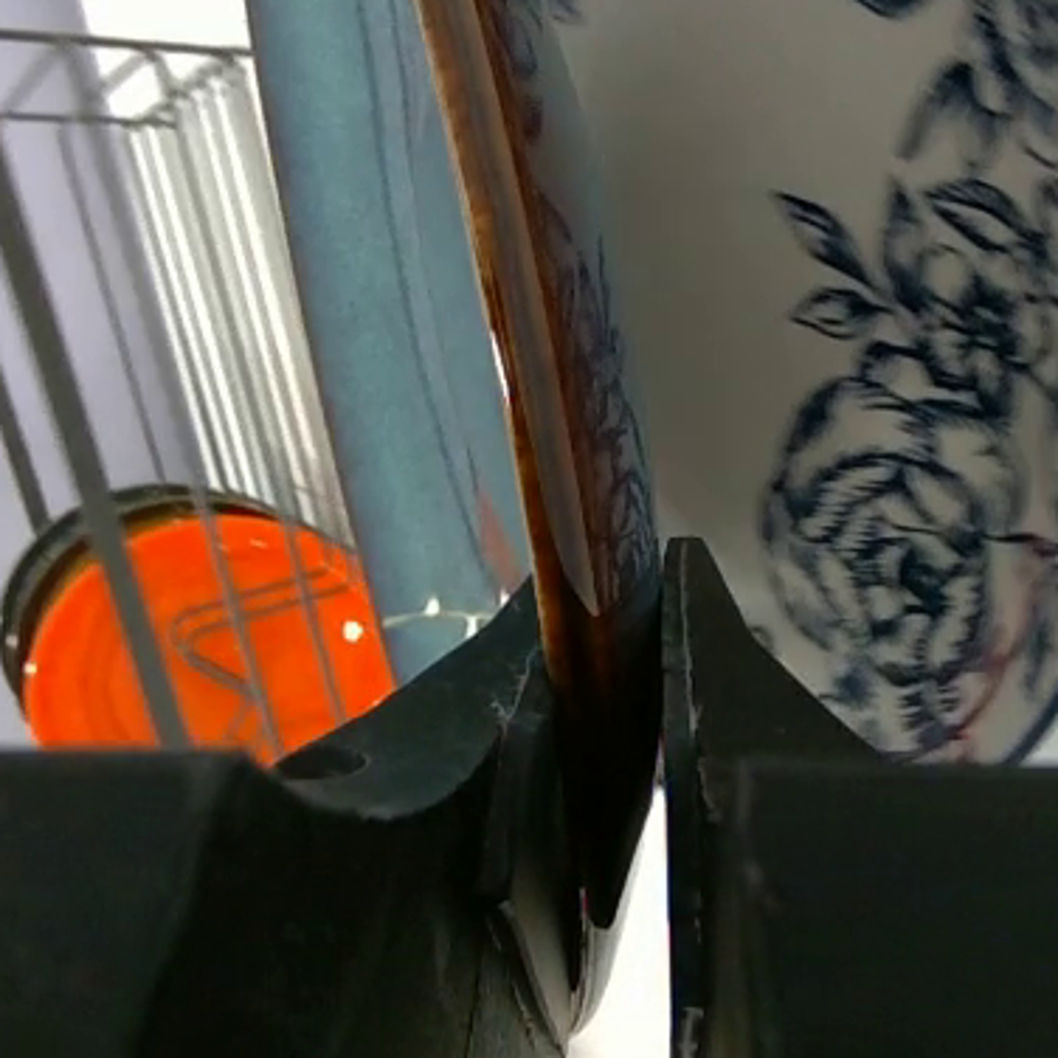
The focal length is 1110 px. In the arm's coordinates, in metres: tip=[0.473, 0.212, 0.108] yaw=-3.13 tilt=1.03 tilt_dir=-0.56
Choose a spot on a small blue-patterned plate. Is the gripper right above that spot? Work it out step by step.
Small blue-patterned plate: at (859, 66)
Where the gripper would land: (901, 466)
Error right in the picture ≈ -0.017 m
Error up in the picture ≈ 0.059 m
Picture right, in the arm's axes = (cos(yaw), sin(yaw)) = (cos(-3.13), sin(-3.13)) = (-1.000, -0.012)
Picture up, in the arm's axes = (-sin(yaw), cos(yaw)) = (0.012, -1.000)
Move = error right × picture right + error up × picture up = -0.017 × (-1.000, -0.012) + 0.059 × (0.012, -1.000) = (0.018, -0.059) m
Goal = tip + move = (0.473, 0.212) + (0.018, -0.059) = (0.491, 0.153) m
Distance to move = √(0.018² + (-0.059)²) = 0.062 m
Lined up (within 0.02 m)? 0.062 ≥ 0.02, so no
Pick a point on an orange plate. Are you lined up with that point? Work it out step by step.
Orange plate: at (83, 699)
Where the gripper would land: (901, 466)
Error right in the picture ≈ -0.327 m
Error up in the picture ≈ -0.201 m
Picture right, in the arm's axes = (cos(yaw), sin(yaw)) = (cos(-3.13), sin(-3.13)) = (-1.000, -0.012)
Picture up, in the arm's axes = (-sin(yaw), cos(yaw)) = (0.012, -1.000)
Move = error right × picture right + error up × picture up = -0.327 × (-1.000, -0.012) + (-0.201) × (0.012, -1.000) = (0.325, 0.205) m
Goal = tip + move = (0.473, 0.212) + (0.325, 0.205) = (0.798, 0.417) m
Distance to move = √(0.325² + 0.205²) = 0.384 m
Lined up (within 0.02 m)? 0.384 ≥ 0.02, so no
